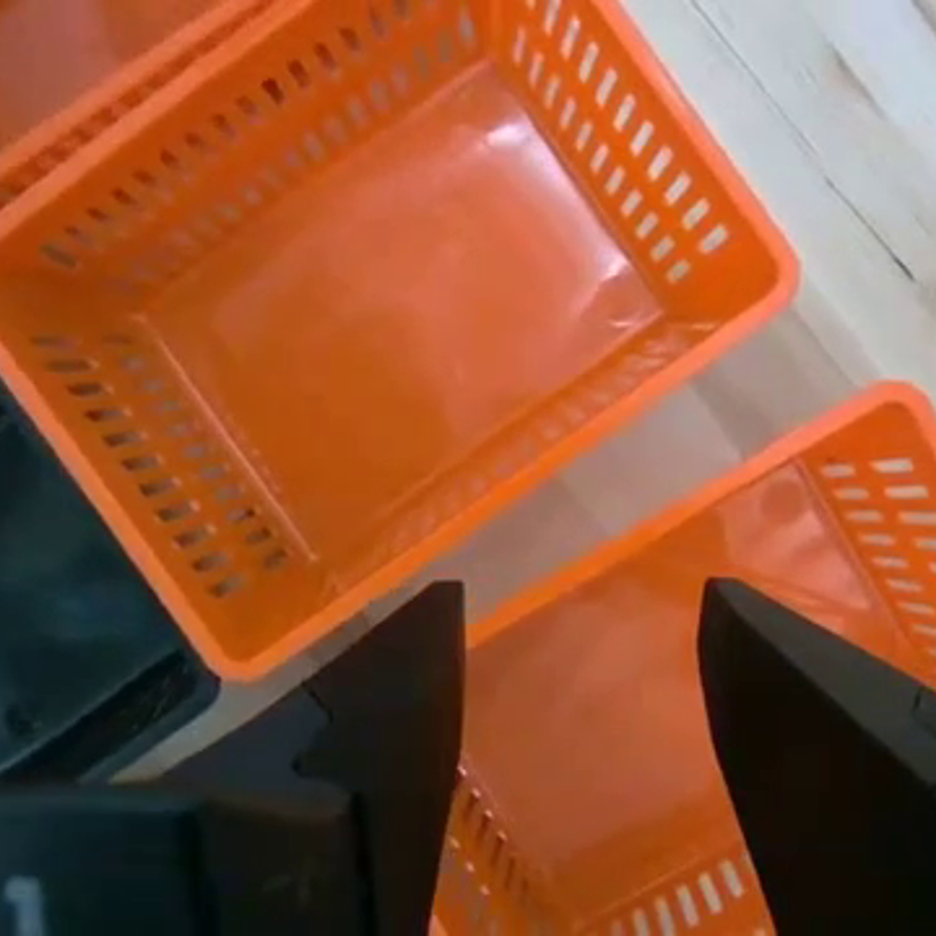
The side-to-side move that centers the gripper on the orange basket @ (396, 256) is 0.041 meters left.
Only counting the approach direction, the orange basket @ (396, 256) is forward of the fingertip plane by 0.142 meters.
